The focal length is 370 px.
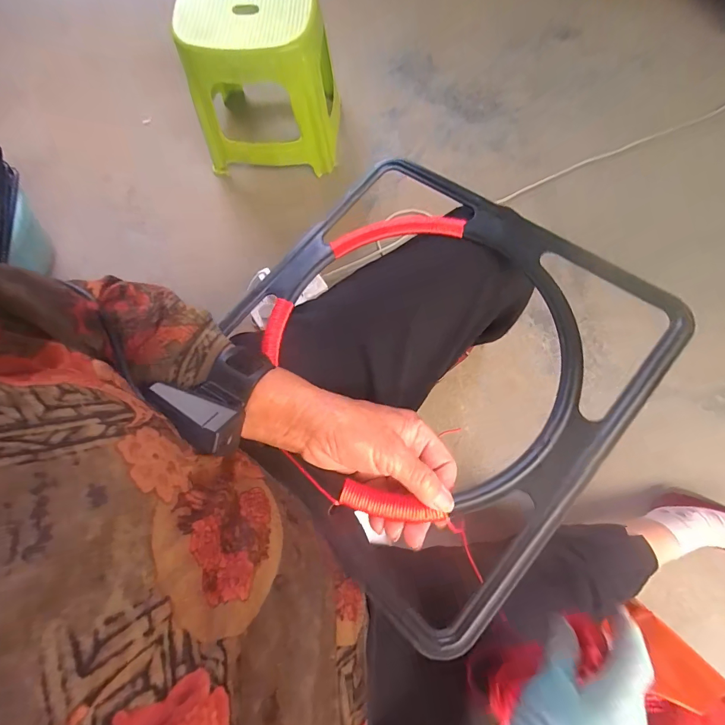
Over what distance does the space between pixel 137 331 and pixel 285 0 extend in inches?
40.85

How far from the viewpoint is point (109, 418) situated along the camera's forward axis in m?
0.19

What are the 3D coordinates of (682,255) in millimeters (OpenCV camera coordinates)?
(807, -269, 938)

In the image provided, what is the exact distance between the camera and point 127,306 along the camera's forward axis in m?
0.30

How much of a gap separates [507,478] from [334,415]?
0.14 meters

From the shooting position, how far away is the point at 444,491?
269 mm

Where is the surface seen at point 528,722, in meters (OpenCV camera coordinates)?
(0.112, 0.242, 0.250)

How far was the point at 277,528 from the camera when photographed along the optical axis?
0.24 m

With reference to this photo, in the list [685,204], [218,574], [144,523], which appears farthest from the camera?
[685,204]

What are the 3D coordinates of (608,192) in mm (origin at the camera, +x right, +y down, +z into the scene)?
(653, -450, 985)

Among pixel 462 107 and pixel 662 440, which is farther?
pixel 462 107

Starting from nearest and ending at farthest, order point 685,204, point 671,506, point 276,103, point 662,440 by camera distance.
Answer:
point 671,506
point 662,440
point 685,204
point 276,103

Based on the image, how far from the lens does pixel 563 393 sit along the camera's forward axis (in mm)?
300

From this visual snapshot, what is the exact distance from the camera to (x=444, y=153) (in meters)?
1.15

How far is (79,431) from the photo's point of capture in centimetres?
17.7

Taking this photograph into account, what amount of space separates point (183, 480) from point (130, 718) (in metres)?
0.10

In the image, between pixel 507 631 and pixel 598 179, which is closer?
pixel 507 631

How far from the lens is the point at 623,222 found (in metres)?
0.99

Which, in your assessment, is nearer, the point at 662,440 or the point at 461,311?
the point at 461,311

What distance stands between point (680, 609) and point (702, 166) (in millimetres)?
1007

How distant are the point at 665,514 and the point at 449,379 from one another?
467mm

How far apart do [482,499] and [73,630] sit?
0.24 metres

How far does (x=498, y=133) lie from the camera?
1069 mm
